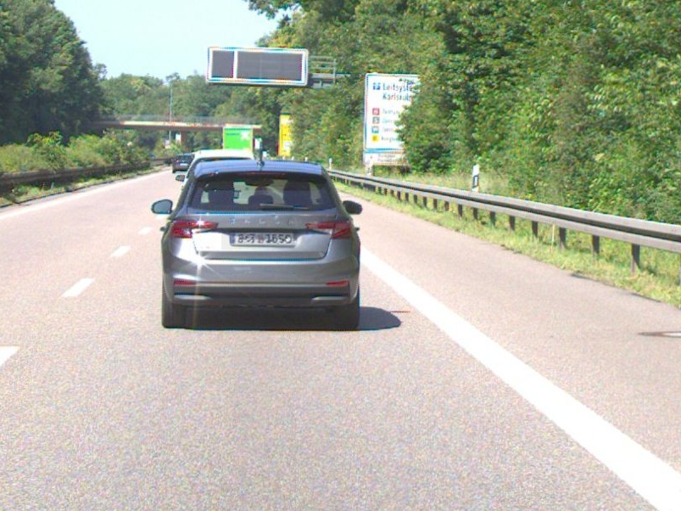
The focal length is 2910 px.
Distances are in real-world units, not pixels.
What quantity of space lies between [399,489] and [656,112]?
133 feet

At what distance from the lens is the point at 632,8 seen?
55.3m

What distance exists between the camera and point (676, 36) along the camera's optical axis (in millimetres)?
50784

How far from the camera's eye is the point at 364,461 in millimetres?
14216

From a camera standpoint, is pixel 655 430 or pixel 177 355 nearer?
pixel 655 430

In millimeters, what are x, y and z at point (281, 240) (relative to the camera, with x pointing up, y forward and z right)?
(121, 23579, -472)

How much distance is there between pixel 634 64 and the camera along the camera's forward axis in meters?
55.2

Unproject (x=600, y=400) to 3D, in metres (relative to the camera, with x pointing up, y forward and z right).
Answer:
(-0.88, 17.89, 1.60)

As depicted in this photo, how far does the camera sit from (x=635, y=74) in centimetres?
5473

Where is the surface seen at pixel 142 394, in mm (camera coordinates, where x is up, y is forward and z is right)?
(-855, 18027, -1224)

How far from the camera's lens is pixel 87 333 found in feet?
77.2

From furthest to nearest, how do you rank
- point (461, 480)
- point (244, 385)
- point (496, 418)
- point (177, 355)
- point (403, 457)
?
point (177, 355), point (244, 385), point (496, 418), point (403, 457), point (461, 480)

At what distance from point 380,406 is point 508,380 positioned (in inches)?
86.3

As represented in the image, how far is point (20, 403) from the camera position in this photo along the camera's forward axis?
17.2 meters

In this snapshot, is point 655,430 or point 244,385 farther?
point 244,385

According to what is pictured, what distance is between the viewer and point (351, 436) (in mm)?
15628

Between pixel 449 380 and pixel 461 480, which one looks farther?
pixel 449 380

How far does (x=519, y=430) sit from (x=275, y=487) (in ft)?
10.2

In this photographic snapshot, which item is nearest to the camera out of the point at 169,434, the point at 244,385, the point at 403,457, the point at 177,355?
the point at 403,457

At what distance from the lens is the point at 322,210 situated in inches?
922

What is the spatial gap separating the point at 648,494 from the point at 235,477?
6.29 feet

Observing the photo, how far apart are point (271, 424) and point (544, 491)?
3.26 metres

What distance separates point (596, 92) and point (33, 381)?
39.5 meters
